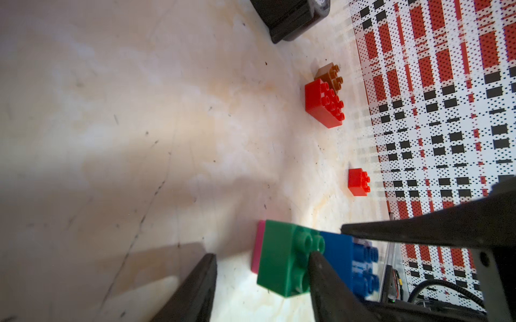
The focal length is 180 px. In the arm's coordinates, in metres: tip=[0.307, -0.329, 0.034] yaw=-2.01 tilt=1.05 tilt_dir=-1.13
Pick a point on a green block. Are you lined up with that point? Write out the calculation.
Green block: at (291, 240)
Going straight down, the gripper lands at: (260, 261)
Gap right in the picture ≈ 0.006 m
Gap up in the picture ≈ 0.011 m
Picture right, in the arm's axes = (cos(yaw), sin(yaw)) = (cos(-2.01), sin(-2.01)) = (-0.425, -0.905)
Picture up, in the arm's axes = (-sin(yaw), cos(yaw)) = (0.905, -0.425)
Move = gap right × picture right + gap up × picture up = 0.006 × (-0.425, -0.905) + 0.011 × (0.905, -0.425) = (0.007, -0.010) m
Goal = tip + move = (0.307, -0.329) + (0.007, -0.010) = (0.314, -0.339) m
Length of the move = √(0.007² + (-0.010)²) = 0.012 m
Lined up (within 0.02 m)? 0.012 < 0.02, so yes
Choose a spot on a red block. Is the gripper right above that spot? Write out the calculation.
Red block: at (323, 103)
Going straight down, the gripper lands at: (260, 261)
Gap right in the picture ≈ 0.101 m
Gap up in the picture ≈ 0.131 m
Picture right, in the arm's axes = (cos(yaw), sin(yaw)) = (cos(-2.01), sin(-2.01)) = (-0.425, -0.905)
Picture up, in the arm's axes = (-sin(yaw), cos(yaw)) = (0.905, -0.425)
Move = gap right × picture right + gap up × picture up = 0.101 × (-0.425, -0.905) + 0.131 × (0.905, -0.425) = (0.076, -0.147) m
Goal = tip + move = (0.307, -0.329) + (0.076, -0.147) = (0.383, -0.476) m
Length of the move = √(0.076² + (-0.147)²) = 0.165 m
Lined up (within 0.02 m)? 0.165 ≥ 0.02, so no
